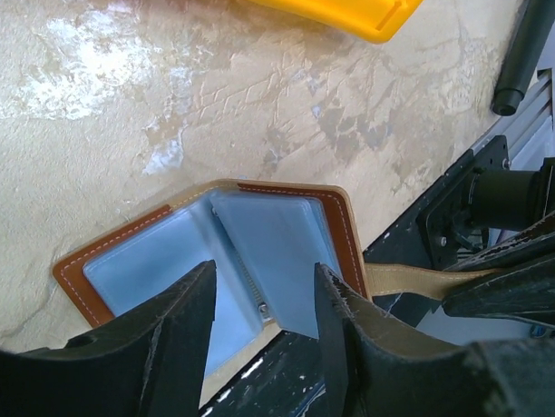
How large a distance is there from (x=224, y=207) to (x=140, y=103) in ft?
0.210

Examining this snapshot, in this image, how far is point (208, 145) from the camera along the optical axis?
0.195m

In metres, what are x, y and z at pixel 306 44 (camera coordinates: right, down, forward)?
(0.019, -0.107, 0.230)

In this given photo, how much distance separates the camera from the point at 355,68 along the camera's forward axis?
0.262 meters

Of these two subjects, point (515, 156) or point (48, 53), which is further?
point (515, 156)

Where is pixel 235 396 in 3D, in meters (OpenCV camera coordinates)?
(-0.027, 0.119, 0.222)

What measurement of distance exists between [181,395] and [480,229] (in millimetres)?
378

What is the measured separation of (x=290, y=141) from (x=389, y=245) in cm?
14.3

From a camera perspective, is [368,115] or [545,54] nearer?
[368,115]

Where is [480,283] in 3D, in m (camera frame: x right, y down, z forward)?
(0.080, 0.030, 0.138)

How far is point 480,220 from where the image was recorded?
36.3 centimetres

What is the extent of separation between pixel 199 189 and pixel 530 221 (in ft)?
1.008

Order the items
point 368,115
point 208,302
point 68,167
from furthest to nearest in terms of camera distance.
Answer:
point 368,115, point 68,167, point 208,302

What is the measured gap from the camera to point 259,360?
0.762ft

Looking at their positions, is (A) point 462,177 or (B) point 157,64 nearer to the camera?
(B) point 157,64

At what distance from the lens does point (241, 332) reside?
0.207 meters

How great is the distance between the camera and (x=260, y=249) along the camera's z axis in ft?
0.576

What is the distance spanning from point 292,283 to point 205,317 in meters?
0.060

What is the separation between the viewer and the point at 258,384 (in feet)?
0.763

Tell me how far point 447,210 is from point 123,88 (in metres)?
0.313

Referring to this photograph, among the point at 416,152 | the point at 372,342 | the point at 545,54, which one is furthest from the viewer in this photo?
the point at 545,54

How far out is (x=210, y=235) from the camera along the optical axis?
0.185 meters

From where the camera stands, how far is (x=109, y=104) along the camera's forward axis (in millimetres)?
162
